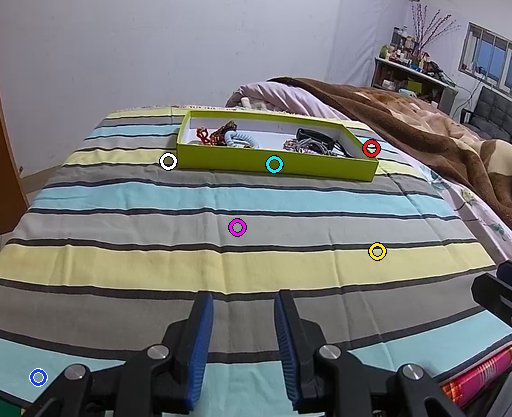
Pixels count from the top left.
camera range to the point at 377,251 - 262 millimeters.
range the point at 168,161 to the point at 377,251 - 277 millimeters.
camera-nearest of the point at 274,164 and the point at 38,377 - The point at 38,377.
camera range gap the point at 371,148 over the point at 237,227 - 224 millimeters.
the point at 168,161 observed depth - 354 millimeters.
